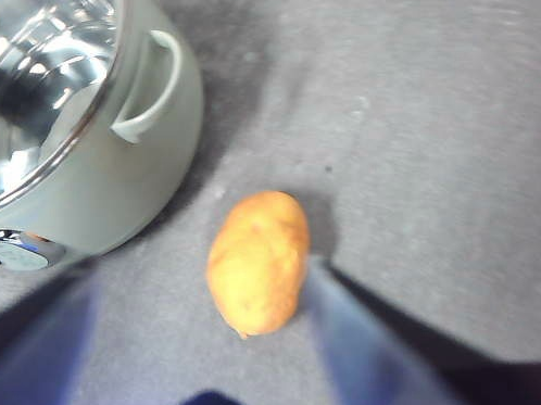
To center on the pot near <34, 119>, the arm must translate left.
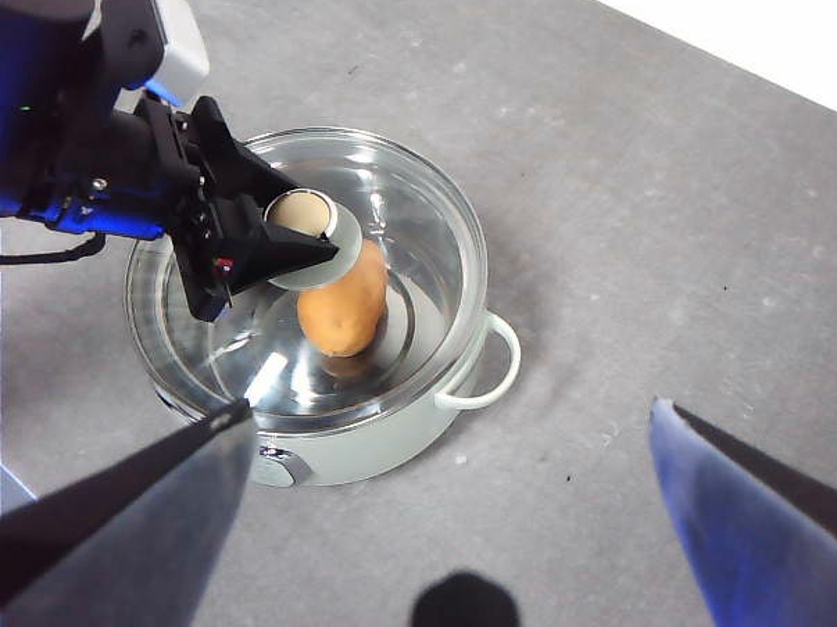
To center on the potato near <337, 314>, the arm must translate left.
